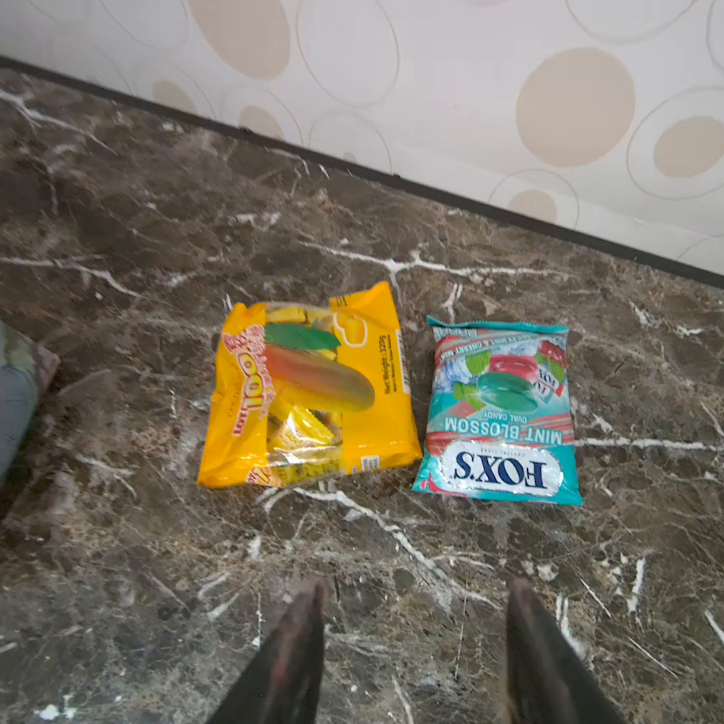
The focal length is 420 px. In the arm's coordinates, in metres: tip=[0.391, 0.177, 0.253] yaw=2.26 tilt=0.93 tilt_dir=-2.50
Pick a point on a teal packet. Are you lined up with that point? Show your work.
Teal packet: at (499, 415)
Spot straight below the gripper: (391, 598)
Offset right in the picture ≈ 0.083 m
Offset up in the picture ≈ 0.120 m
Picture right, in the arm's axes = (cos(yaw), sin(yaw)) = (cos(2.26), sin(2.26)) = (-0.636, 0.772)
Picture up, in the arm's axes = (-sin(yaw), cos(yaw)) = (-0.772, -0.636)
Move = offset right × picture right + offset up × picture up = 0.083 × (-0.636, 0.772) + 0.120 × (-0.772, -0.636) = (-0.145, -0.012) m
New position = tip + move = (0.391, 0.177) + (-0.145, -0.012) = (0.246, 0.165) m
Distance to move = √((-0.145)² + (-0.012)²) = 0.145 m
Lined up (within 0.02 m)? 0.145 ≥ 0.02, so no
